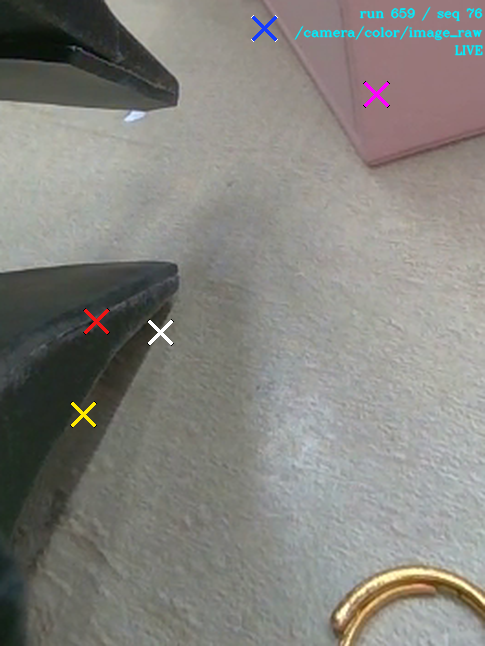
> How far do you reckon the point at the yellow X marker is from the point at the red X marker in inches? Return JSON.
{"estimate_in": 1.5}
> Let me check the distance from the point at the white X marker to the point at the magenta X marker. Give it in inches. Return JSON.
{"estimate_in": 2.5}
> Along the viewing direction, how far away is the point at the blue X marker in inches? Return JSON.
{"estimate_in": 8.7}
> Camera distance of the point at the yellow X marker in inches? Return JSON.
{"estimate_in": 5.3}
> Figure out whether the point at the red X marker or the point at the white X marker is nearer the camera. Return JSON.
{"estimate": "point at the red X marker"}
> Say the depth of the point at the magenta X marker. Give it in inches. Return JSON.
{"estimate_in": 6.0}
